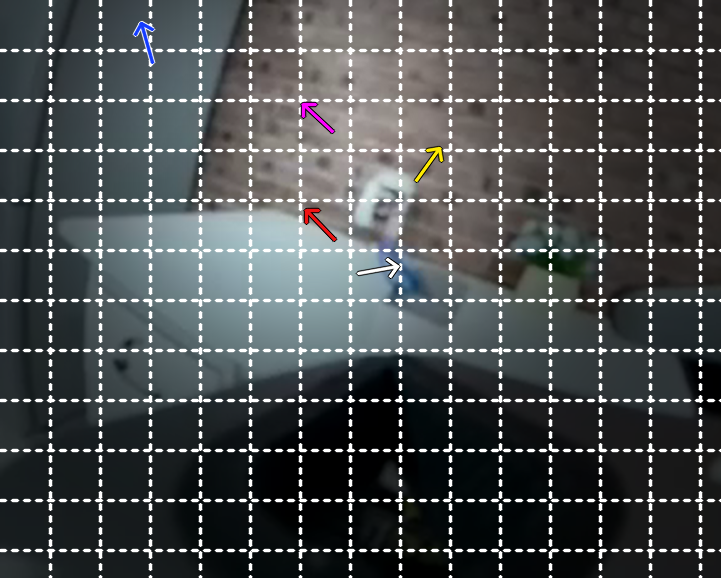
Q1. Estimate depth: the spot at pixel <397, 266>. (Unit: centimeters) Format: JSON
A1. {"value_cm": 45.7}

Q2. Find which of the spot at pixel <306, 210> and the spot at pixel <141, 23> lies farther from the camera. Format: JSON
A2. {"value": "spot at pixel <306, 210>"}

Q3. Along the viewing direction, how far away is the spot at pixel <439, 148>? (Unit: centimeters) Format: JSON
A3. {"value_cm": 82.6}

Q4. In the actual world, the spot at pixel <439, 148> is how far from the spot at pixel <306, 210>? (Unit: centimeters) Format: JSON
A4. {"value_cm": 39.7}

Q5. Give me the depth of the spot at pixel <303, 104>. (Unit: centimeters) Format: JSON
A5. {"value_cm": 92.5}

